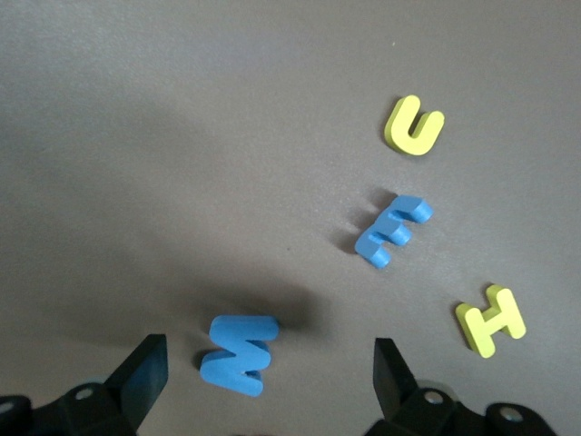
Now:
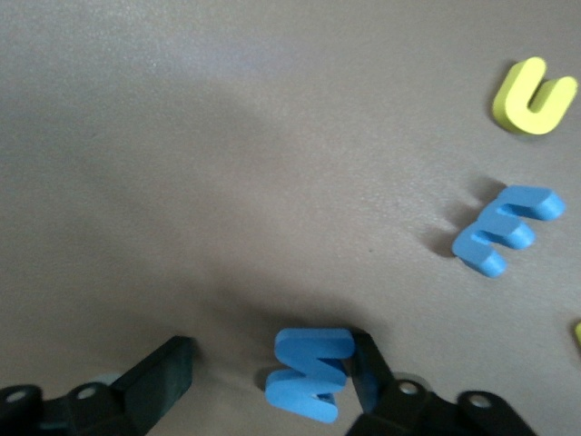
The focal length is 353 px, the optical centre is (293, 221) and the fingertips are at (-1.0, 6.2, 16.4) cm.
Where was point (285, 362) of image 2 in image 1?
[218, 344]
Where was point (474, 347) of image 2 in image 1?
[377, 328]
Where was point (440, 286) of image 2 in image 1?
[347, 278]
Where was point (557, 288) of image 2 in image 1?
[441, 277]
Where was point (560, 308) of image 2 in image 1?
[443, 294]
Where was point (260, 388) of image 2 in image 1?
[196, 367]
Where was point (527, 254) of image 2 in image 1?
[416, 250]
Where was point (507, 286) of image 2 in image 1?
[401, 277]
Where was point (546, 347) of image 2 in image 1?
[433, 326]
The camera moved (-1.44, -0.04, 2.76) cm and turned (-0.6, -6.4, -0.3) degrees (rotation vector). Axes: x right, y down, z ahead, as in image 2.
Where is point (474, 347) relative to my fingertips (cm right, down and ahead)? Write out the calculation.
Same point in image 1: (377, 328)
Lens distortion: small
Without the rotation = (377, 328) rotated by (0.6, 6.4, 0.3) degrees = (419, 328)
Disparity in x = 419 - 474 = -55 px
Pixels from centre = 419 - 293 = 126 px
Depth = (focal length × move right - pixels from centre × move ahead) / disparity = (353 × (-1.44) - 126 × 2.76) / (-55) = (-508.32 - 347.76) / (-55) = -856.08 / (-55) = 15.6 cm
Right of the camera = (x - centre x) × depth / focal length = (474 - 293) × 15.6 / 353 = 8.0 cm
Down from the camera = (y - centre y) × depth / focal length = (347 - 221) × 15.6 / 353 = 5.6 cm
Offset = (right, down, depth) - fingertips = (8.0, 5.6, 15.6) - (-1.0, 6.2, 16.4) = (9.0, -0.6, -0.8) cm
Between the fingers? no
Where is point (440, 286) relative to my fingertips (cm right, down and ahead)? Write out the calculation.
Same point in image 1: (347, 278)
Lens distortion: small
Without the rotation = (347, 278) rotated by (0.6, 6.4, 0.3) degrees = (388, 276)
Disparity in x = 388 - 440 = -52 px
Pixels from centre = 388 - 293 = 95 px
Depth = (focal length × move right - pixels from centre × move ahead) / disparity = (353 × (-1.44) - 95 × 2.76) / (-52) = (-508.32 - 262.2) / (-52) = -770.52 / (-52) = 14.8 cm
Right of the camera = (x - centre x) × depth / focal length = (440 - 293) × 14.8 / 353 = 6.2 cm
Down from the camera = (y - centre y) × depth / focal length = (286 - 221) × 14.8 / 353 = 2.7 cm
Offset = (right, down, depth) - fingertips = (6.2, 2.7, 14.8) - (-1.0, 6.2, 16.4) = (7.2, -3.5, -1.6) cm
Between the fingers? no
